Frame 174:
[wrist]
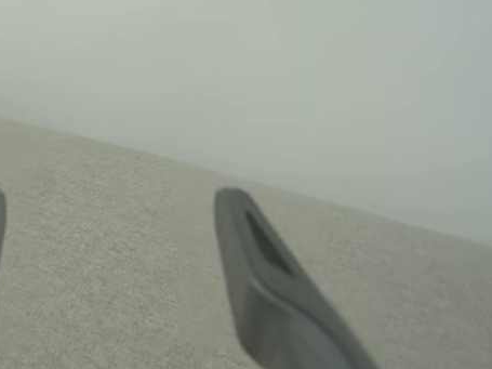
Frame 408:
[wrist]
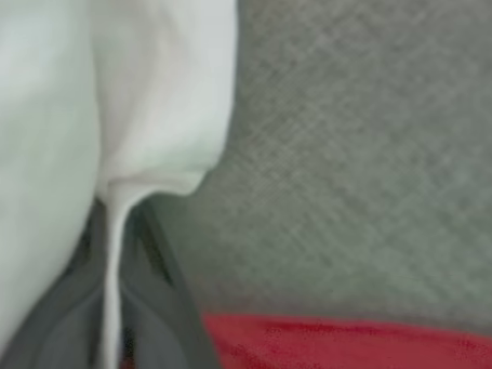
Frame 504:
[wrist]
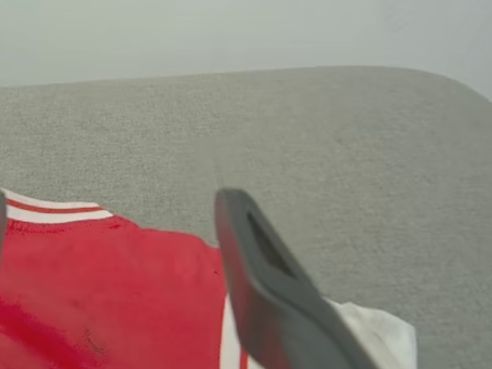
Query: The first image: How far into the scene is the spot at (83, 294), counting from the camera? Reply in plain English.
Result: The depth is 30.3 cm.
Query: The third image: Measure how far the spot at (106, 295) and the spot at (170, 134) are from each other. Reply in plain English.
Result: Best guess: 17.5 cm.
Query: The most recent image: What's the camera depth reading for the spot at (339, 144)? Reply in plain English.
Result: 40.4 cm from the camera.
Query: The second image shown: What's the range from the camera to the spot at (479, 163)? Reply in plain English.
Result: It's roughly 9.9 cm from the lens.
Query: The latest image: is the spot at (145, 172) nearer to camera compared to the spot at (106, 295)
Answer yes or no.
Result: No
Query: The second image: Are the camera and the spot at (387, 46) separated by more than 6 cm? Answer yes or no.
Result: Yes
